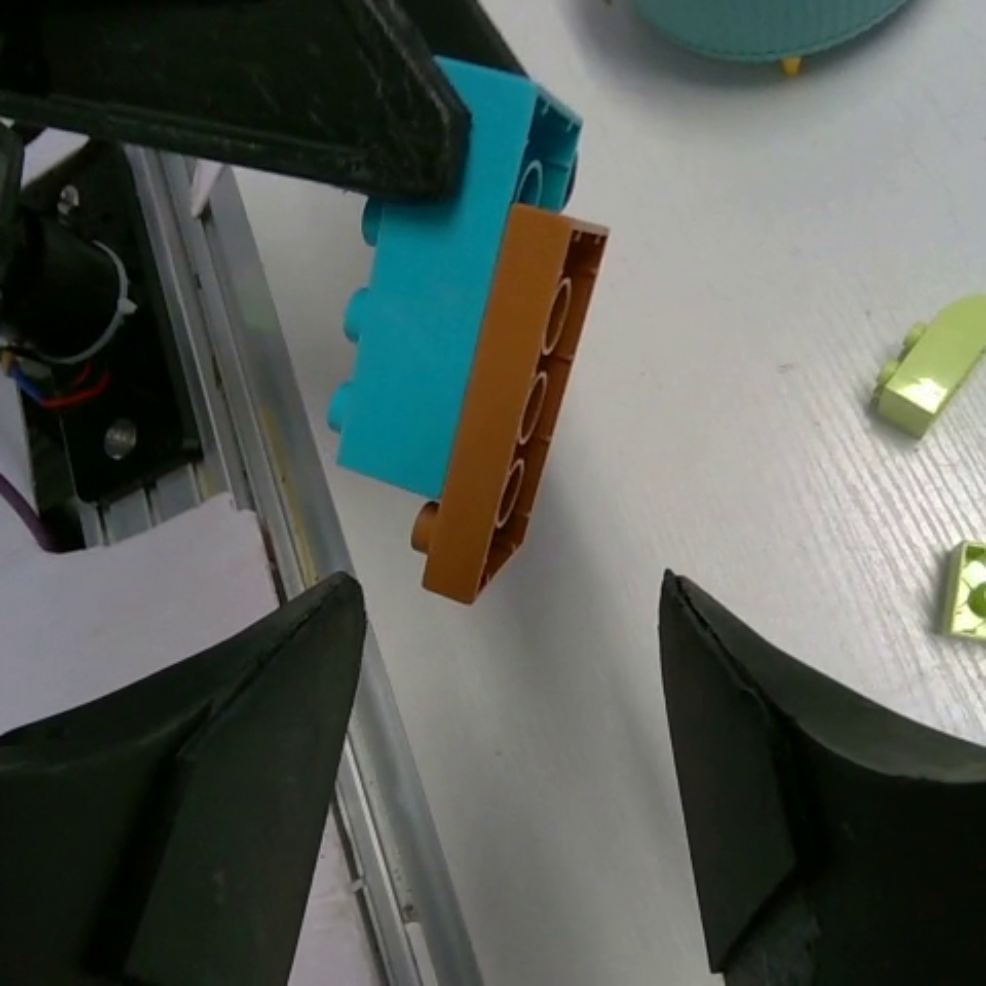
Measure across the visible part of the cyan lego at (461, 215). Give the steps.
Real size ~ 6.2 cm
Edges: (352, 470), (521, 77)
Size in the image = sqrt((521 - 352)**2 + (470 - 77)**2) = 428 px
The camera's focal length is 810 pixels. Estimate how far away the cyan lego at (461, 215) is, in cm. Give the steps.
Depth = focal length * real size / size in the image = 810 * 6.2 / 428 = 11.7 cm
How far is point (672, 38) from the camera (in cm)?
33.0
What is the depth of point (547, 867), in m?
0.310
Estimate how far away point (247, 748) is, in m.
0.092
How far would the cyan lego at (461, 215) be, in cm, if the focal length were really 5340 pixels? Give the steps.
Depth = focal length * real size / size in the image = 5340 * 6.2 / 428 = 77.4 cm
